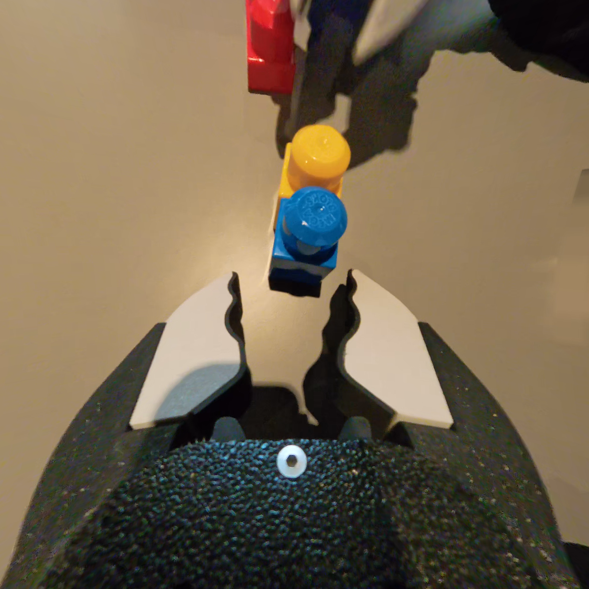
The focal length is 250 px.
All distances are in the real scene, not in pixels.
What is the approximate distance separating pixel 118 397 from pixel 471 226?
0.23 metres

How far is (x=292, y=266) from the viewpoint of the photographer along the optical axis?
12.3cm

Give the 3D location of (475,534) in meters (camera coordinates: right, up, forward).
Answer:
(0.030, -0.040, 0.041)

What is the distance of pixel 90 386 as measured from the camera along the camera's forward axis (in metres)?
0.12

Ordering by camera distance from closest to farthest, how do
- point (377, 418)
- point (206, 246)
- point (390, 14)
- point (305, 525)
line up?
point (305, 525)
point (377, 418)
point (390, 14)
point (206, 246)

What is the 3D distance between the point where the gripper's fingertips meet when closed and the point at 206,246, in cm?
5.6

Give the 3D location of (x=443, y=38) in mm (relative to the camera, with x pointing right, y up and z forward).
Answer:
(130, 224, 216)

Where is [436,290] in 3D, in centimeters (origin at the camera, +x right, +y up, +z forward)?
(9.6, 0.3, 16.7)

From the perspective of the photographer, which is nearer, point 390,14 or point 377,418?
point 377,418

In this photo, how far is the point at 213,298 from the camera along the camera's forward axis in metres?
0.10

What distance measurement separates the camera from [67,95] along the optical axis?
0.496 feet

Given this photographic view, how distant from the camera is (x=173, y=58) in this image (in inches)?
6.63

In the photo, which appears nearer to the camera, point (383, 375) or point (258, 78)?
point (383, 375)

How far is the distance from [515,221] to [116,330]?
0.921 ft

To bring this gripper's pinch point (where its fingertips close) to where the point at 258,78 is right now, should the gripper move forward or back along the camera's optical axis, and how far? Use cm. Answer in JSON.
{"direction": "forward", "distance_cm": 2.2}

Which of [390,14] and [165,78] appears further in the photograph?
[165,78]

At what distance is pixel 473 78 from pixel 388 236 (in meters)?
0.18

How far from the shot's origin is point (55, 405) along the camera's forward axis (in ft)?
0.40

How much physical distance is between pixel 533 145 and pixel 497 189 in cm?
6.4

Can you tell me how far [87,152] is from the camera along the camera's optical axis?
0.481 ft

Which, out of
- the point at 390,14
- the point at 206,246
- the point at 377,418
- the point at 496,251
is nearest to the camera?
the point at 377,418

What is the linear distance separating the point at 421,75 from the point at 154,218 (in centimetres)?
23.8

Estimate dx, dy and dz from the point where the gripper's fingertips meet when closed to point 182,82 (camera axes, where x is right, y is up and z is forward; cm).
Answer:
(-7.5, 13.3, 2.2)

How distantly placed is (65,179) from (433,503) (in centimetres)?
21.1

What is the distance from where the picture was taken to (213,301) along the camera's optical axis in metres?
0.10

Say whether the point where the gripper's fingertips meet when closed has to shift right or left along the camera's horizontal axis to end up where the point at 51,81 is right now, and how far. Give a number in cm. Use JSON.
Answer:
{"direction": "left", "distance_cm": 14.9}

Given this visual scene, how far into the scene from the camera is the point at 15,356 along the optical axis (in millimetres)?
122
